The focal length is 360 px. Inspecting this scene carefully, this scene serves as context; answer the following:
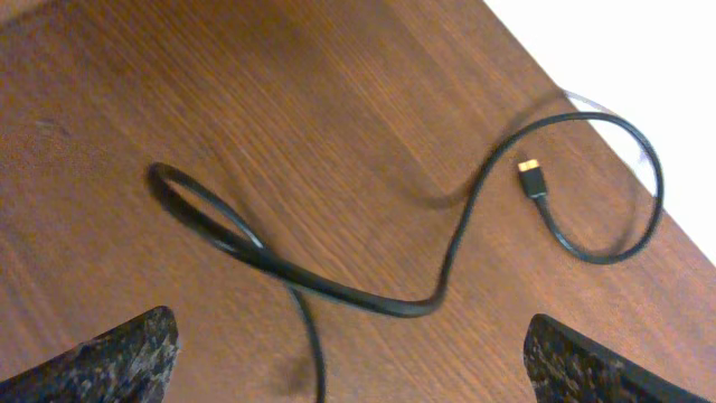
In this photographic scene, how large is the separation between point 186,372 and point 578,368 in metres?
0.196

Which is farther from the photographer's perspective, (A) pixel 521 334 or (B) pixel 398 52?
(B) pixel 398 52

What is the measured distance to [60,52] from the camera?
215 mm

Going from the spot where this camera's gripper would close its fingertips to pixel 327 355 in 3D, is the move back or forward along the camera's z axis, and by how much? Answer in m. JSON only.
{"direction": "forward", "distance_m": 0.123}

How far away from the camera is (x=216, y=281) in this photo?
211 mm

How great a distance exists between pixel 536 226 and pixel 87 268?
11.57 inches

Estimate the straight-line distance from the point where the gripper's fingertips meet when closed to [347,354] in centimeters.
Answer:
13.9

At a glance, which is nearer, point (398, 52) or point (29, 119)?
point (29, 119)

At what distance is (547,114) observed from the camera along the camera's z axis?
299mm

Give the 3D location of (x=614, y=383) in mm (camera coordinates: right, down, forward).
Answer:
(47, 33, 66)

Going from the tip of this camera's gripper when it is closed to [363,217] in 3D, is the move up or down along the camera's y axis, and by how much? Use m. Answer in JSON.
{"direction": "up", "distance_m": 0.024}

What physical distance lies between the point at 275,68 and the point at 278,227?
4.31 inches

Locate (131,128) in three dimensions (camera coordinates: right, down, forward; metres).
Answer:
(-0.137, -0.045, 0.216)

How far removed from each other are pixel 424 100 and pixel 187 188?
0.176 metres

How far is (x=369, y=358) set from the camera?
8.82 inches

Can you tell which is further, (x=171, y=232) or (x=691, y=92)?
(x=691, y=92)

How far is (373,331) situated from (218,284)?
9.8 centimetres

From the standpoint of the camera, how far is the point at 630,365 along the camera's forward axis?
0.225 feet

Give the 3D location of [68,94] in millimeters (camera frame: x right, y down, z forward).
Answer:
(-171, -63, 211)

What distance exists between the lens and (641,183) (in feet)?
1.013

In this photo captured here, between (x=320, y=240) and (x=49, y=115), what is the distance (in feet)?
0.564

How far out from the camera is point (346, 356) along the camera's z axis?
221mm

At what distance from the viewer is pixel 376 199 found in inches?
9.72

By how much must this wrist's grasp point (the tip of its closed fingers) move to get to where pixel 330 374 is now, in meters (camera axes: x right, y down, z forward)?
(-0.017, 0.069, 0.121)

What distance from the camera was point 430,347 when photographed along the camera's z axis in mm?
235
